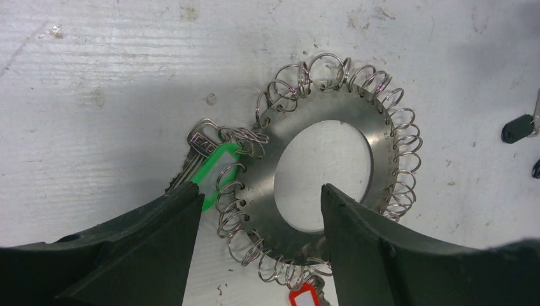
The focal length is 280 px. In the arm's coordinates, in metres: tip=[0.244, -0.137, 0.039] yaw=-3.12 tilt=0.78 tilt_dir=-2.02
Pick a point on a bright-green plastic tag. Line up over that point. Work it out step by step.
Bright-green plastic tag: pixel (216, 171)
Where the gripper would land: (240, 173)
Gap right in the image: about -0.016 m
Gap up in the image: about 0.003 m
Image right, in the arm's axes = (cos(yaw), sin(yaw)) = (cos(-3.12), sin(-3.12)) = (-1.000, -0.022)
Image up, in the arm's axes = (-sin(yaw), cos(yaw)) = (0.022, -1.000)
Move = gap right * image right + gap up * image up = -0.016 * (-1.000, -0.022) + 0.003 * (0.022, -1.000) = (0.016, -0.003) m
Goal = tip + move = (0.244, -0.137) + (0.016, -0.003) = (0.260, -0.140) m
Length of the move = sqrt(0.016^2 + (-0.003)^2) = 0.016 m
Lined up to begin with (within 0.02 m)? 0.016 < 0.02, so yes
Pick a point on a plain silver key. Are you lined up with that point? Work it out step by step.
Plain silver key: pixel (197, 143)
Where the gripper would land: (240, 173)
Gap right in the image: about -0.027 m
Gap up in the image: about 0.021 m
Image right, in the arm's axes = (cos(yaw), sin(yaw)) = (cos(-3.12), sin(-3.12)) = (-1.000, -0.022)
Image up, in the arm's axes = (-sin(yaw), cos(yaw)) = (0.022, -1.000)
Move = gap right * image right + gap up * image up = -0.027 * (-1.000, -0.022) + 0.021 * (0.022, -1.000) = (0.027, -0.020) m
Goal = tip + move = (0.244, -0.137) + (0.027, -0.020) = (0.271, -0.157) m
Length of the move = sqrt(0.027^2 + (-0.020)^2) = 0.034 m
Lined up (within 0.02 m)? 0.034 >= 0.02, so no
